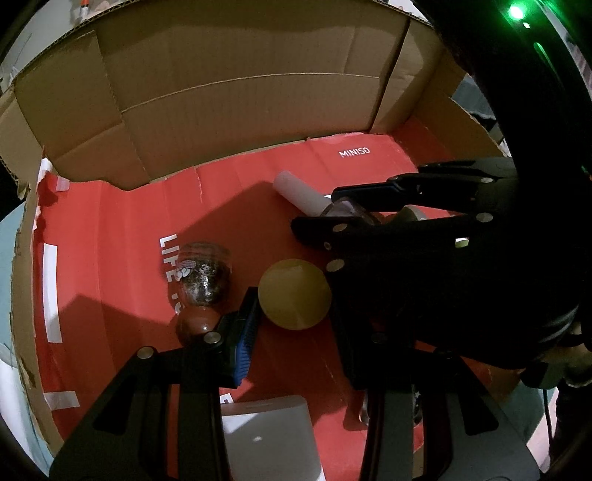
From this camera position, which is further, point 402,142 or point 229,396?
point 402,142

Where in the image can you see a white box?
[270, 437]

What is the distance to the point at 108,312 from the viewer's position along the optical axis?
9.2cm

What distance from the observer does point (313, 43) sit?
0.111 meters

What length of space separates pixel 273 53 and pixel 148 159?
0.114 metres

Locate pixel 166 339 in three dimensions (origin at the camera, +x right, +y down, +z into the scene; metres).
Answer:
(-0.073, 0.059, 0.106)

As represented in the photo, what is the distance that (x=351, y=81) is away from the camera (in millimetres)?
151

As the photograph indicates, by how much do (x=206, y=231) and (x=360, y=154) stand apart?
152 millimetres

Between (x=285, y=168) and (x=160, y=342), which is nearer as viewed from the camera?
(x=160, y=342)

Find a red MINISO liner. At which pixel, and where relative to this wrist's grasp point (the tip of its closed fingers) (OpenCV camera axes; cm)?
[111, 241], offset (-12.1, -3.1, -1.5)

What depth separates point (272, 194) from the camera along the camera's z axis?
161 millimetres

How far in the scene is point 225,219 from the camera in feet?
0.484

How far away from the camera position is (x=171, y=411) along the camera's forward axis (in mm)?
84

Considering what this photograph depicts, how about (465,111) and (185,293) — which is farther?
(465,111)

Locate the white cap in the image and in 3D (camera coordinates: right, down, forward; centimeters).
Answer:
[296, 192], at (0.2, -2.8, 14.6)

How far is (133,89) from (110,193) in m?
0.080

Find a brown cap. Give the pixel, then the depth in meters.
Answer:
(197,323), 0.094 meters

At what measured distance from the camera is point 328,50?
12.0cm

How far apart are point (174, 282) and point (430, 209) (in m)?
0.204

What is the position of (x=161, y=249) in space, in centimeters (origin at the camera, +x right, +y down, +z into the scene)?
(-8.6, 0.9, 13.1)

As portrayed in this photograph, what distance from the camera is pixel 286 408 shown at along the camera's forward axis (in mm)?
79

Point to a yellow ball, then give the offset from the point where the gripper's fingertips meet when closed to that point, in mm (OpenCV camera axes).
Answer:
[295, 294], offset (1, -7, -23)
